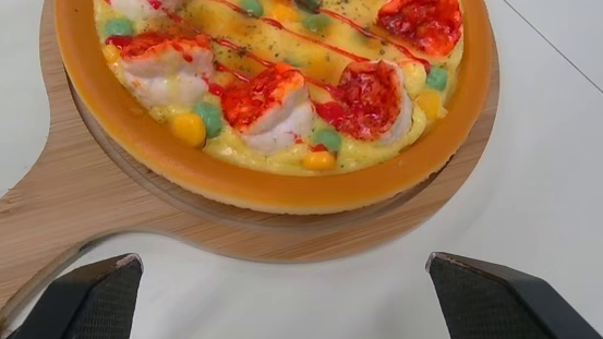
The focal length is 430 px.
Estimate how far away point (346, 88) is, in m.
0.151
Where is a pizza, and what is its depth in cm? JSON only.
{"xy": [289, 69], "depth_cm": 14.0}
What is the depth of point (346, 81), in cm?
15.2
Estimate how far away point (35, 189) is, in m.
0.150
